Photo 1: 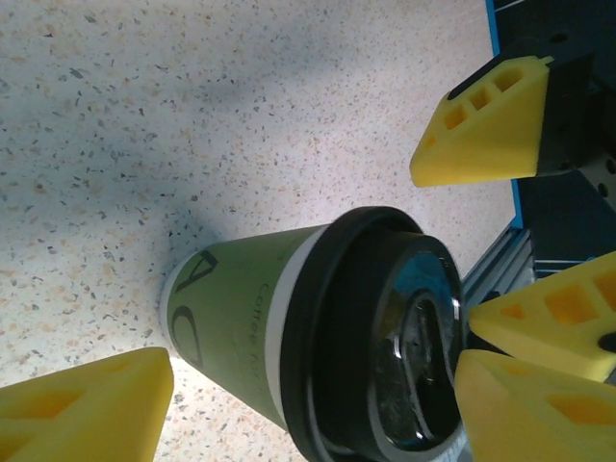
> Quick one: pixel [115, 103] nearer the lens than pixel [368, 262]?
no
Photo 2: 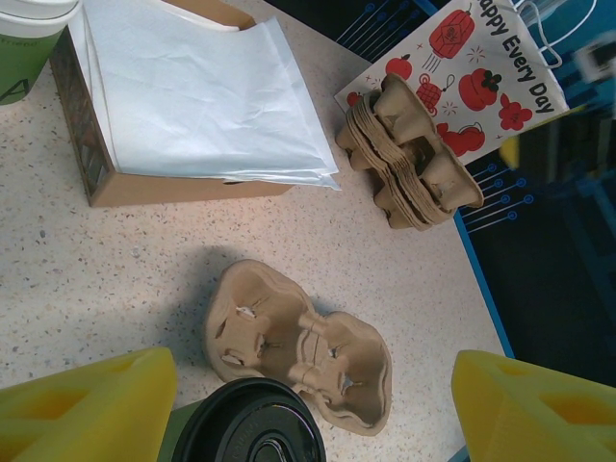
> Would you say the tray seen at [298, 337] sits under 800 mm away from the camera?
yes
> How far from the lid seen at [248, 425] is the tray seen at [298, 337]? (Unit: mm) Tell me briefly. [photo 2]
Approximately 149 mm.
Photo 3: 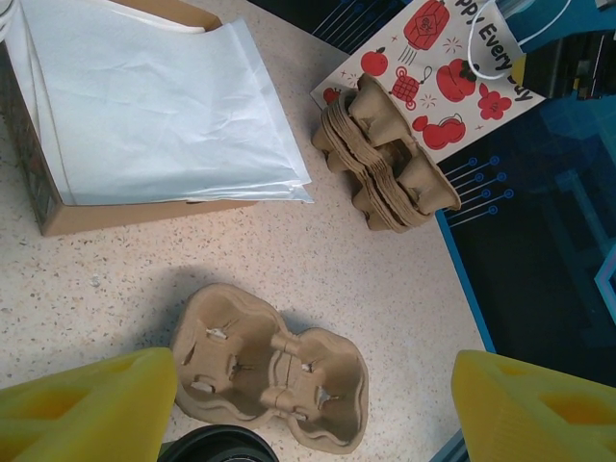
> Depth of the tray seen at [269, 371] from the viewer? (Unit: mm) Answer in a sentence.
The depth is 315 mm.
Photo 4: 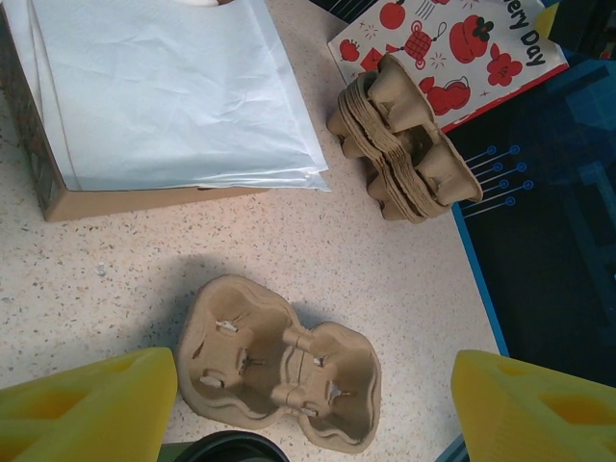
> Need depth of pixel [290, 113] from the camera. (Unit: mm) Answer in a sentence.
It's 373 mm away.
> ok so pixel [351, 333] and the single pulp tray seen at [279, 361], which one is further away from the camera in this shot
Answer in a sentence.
Pixel [351, 333] is further away.
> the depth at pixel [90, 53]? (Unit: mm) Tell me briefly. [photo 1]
Maybe 162 mm.
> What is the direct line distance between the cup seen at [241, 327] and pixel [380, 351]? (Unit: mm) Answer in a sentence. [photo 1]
My estimate is 44 mm.
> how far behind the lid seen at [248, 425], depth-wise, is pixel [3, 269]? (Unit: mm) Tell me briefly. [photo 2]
Around 56 mm deeper.
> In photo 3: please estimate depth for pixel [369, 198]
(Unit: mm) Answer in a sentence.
The depth is 540 mm.
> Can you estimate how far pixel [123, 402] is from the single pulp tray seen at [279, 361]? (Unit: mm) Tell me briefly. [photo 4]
About 247 mm.
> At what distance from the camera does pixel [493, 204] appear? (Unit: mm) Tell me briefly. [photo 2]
Close to 783 mm.
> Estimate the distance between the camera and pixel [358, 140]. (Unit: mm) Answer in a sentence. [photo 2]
I'd estimate 522 mm.
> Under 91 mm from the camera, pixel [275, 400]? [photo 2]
no
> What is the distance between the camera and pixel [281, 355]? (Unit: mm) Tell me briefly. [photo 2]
Maybe 329 mm.
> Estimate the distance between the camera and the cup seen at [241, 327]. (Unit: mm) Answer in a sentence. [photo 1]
The depth is 117 mm.
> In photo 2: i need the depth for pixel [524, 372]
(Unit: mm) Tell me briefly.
Looks like 75 mm.
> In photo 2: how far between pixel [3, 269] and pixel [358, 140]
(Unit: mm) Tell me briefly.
418 mm
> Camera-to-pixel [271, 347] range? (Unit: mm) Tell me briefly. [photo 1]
Maybe 103 mm.
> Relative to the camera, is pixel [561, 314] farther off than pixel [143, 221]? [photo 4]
yes
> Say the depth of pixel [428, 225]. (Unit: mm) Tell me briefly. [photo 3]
Approximately 729 mm.
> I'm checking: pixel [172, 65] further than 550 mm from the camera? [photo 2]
no
